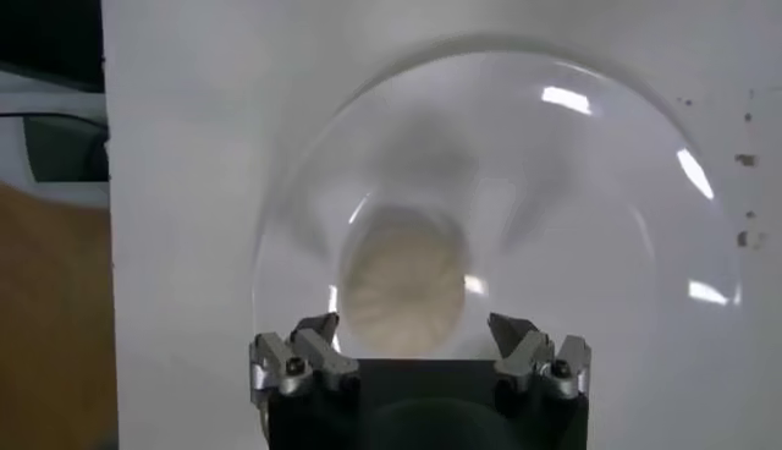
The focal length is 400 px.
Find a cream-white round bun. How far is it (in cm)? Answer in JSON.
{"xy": [403, 283], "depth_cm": 27.3}
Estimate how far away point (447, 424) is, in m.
0.12
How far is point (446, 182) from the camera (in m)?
0.27
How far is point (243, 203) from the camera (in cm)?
27.0
